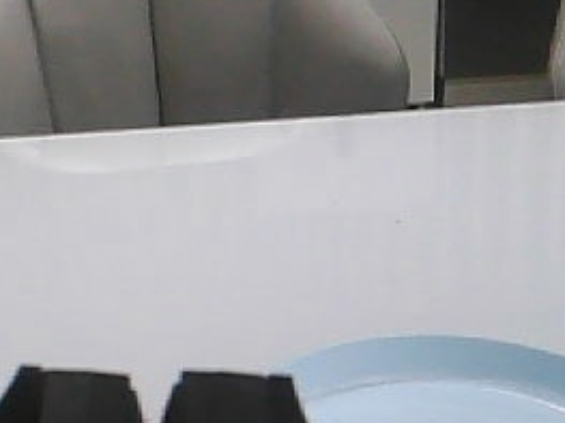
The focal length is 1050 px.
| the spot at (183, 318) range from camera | 22 inches. |
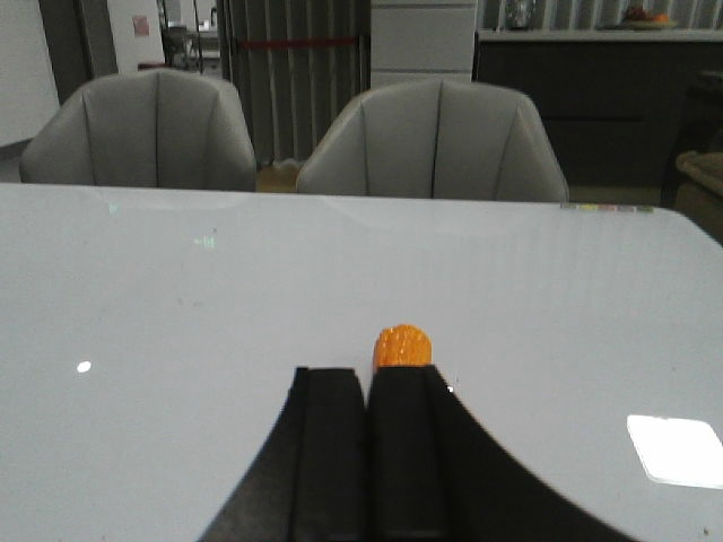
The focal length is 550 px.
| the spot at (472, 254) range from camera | 27 inches. |
